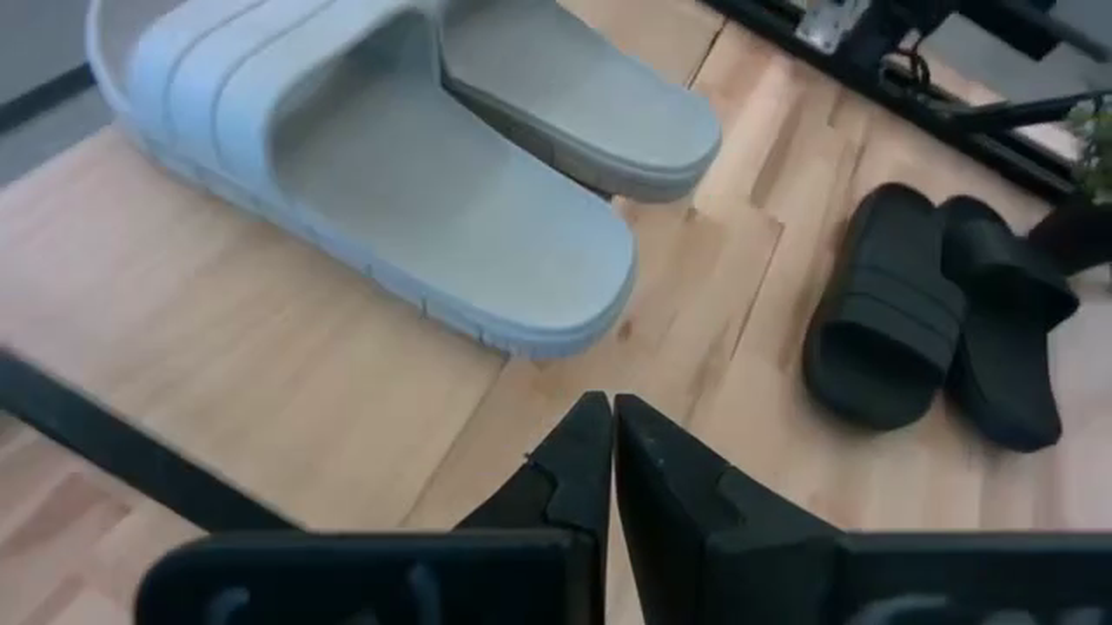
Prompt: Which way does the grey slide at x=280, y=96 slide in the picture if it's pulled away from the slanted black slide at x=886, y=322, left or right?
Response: left

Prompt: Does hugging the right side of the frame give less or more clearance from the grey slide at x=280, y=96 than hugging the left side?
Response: more

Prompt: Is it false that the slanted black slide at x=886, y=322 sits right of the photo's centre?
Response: no

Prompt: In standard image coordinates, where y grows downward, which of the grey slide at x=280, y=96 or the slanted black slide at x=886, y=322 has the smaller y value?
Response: the grey slide

